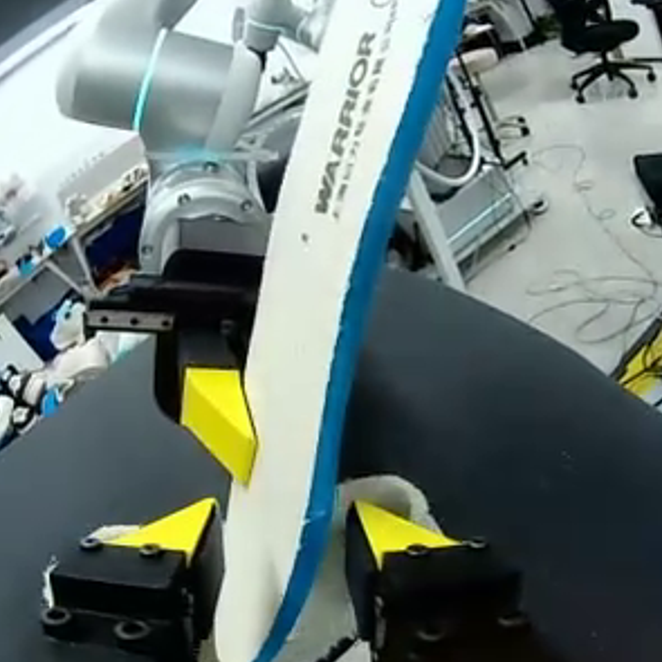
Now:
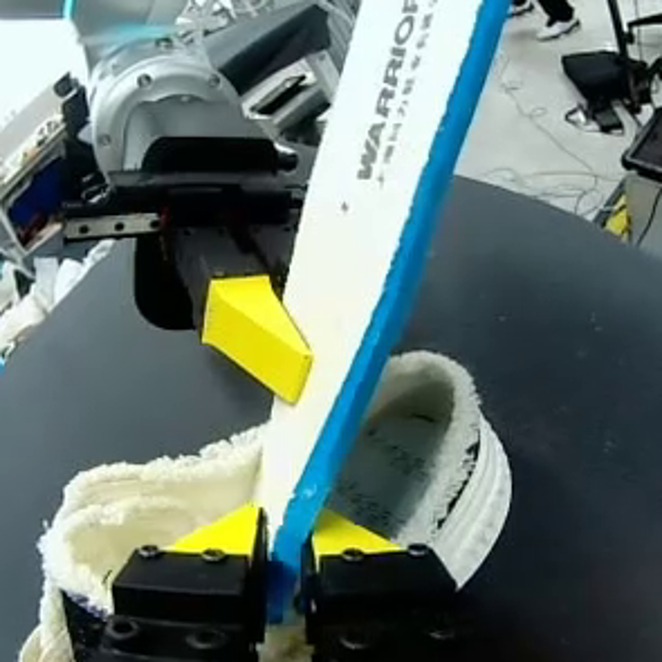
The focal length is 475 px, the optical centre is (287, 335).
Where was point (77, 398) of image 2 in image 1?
[116, 451]
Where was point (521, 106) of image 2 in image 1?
[592, 207]
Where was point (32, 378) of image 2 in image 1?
[80, 423]
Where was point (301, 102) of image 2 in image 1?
hidden
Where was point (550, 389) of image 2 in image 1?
[508, 518]
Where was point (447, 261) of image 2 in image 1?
[450, 386]
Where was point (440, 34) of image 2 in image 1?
moved
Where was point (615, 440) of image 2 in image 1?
[553, 572]
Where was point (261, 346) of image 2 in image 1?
moved
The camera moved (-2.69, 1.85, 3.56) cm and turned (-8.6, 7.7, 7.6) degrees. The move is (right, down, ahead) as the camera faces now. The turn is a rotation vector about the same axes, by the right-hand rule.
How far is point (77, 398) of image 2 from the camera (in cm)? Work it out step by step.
Same point in image 1: (116, 451)
Lens distortion: too large to triangulate
Estimated depth: about 37.6 cm
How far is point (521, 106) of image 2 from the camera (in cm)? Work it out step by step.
Same point in image 1: (592, 207)
Lens distortion: too large to triangulate
Estimated depth: about 159.8 cm
